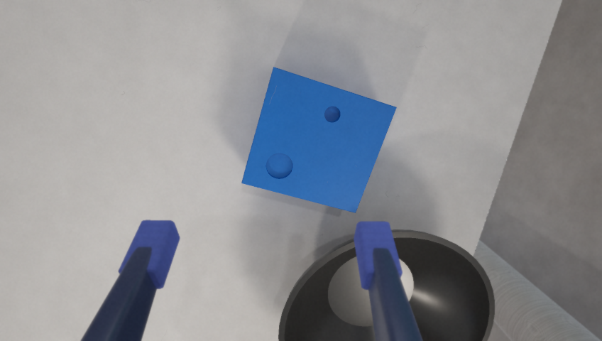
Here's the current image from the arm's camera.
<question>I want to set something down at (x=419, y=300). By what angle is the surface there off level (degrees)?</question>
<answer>37</answer>
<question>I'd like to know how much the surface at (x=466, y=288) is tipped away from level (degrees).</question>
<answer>53</answer>
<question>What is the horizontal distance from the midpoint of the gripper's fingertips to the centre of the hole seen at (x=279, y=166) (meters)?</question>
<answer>0.013</answer>
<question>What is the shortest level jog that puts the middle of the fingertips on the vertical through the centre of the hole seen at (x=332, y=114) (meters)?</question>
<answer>0.049</answer>
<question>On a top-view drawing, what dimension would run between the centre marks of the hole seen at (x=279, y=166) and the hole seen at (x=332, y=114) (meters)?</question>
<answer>0.050</answer>
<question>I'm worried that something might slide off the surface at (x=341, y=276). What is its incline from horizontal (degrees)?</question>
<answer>0</answer>
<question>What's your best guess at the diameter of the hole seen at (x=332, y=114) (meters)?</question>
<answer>0.011</answer>
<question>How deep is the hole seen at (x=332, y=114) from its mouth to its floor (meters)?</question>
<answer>0.005</answer>
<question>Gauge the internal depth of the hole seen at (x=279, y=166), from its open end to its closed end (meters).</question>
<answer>0.003</answer>
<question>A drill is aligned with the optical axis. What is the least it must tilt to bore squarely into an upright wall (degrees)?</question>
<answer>72</answer>
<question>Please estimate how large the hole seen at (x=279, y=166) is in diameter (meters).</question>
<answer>0.019</answer>
